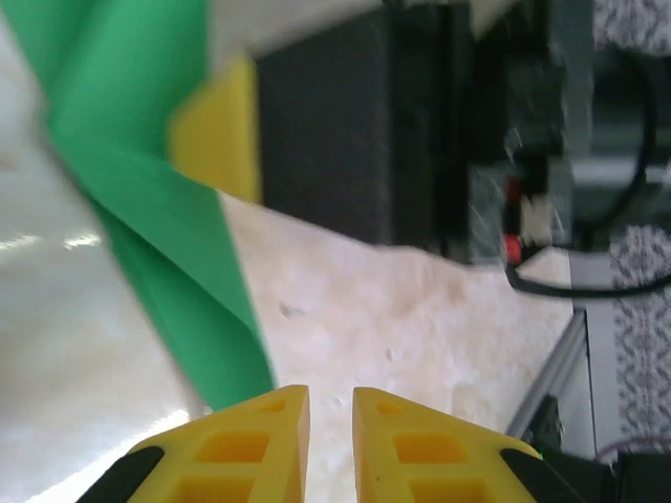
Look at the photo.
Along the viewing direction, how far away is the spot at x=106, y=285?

Close to 120 millimetres.

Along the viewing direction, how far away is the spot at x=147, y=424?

Close to 128 millimetres.

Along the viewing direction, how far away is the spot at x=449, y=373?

Close to 281 millimetres.

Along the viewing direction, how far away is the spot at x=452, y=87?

Close to 89 millimetres.

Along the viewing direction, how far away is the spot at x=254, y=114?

Close to 92 millimetres.

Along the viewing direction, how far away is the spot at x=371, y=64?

Close to 89 millimetres.

